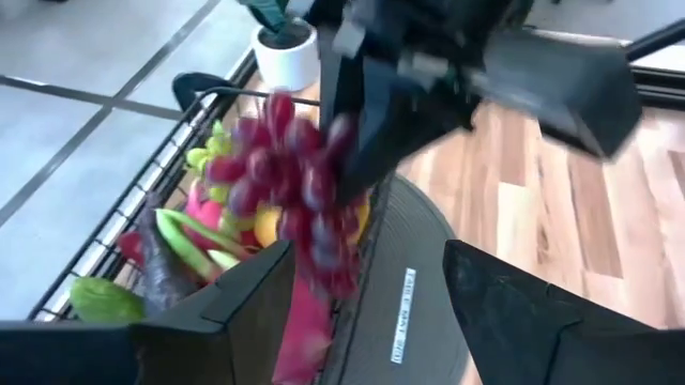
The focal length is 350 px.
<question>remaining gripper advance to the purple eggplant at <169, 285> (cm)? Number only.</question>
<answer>10.8</answer>
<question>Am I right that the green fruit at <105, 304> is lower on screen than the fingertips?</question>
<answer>yes</answer>
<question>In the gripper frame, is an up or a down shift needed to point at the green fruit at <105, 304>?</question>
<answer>down</answer>
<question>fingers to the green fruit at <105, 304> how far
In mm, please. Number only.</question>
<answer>240</answer>
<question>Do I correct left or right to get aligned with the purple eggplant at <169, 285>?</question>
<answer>left</answer>
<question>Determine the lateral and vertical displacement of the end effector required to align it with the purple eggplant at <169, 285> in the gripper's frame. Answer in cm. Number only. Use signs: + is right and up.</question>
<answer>[-13.3, -8.5]</answer>
